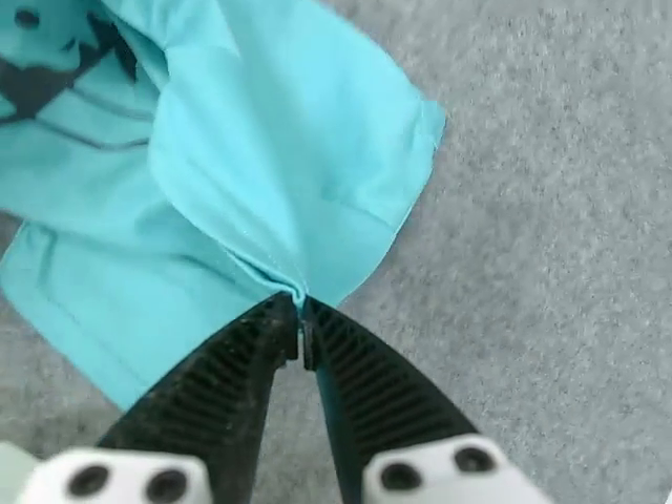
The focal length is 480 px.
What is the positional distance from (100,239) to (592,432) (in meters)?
0.373

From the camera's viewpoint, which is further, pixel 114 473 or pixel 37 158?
pixel 37 158

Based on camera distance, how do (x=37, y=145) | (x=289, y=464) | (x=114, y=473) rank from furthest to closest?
(x=289, y=464)
(x=37, y=145)
(x=114, y=473)

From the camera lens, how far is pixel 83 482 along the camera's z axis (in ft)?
0.237

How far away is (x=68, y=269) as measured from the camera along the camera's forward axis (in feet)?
0.726

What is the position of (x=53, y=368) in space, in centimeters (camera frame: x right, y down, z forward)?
(-13.7, 6.0, 23.7)

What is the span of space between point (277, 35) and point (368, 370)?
19.0 centimetres

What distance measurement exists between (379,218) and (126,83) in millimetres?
139

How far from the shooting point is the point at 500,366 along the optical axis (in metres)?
0.331

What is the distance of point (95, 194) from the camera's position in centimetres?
21.9

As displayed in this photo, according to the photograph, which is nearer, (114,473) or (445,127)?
(114,473)

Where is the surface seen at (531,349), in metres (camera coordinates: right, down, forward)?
(0.142, 0.073, 0.338)

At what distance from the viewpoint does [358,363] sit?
0.106m

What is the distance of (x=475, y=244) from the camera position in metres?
0.310

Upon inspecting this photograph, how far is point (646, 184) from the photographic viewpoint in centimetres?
34.9

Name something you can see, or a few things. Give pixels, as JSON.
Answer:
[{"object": "teal cloth", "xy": [274, 158]}]

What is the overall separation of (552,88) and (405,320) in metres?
0.179

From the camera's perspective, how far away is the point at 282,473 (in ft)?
0.942
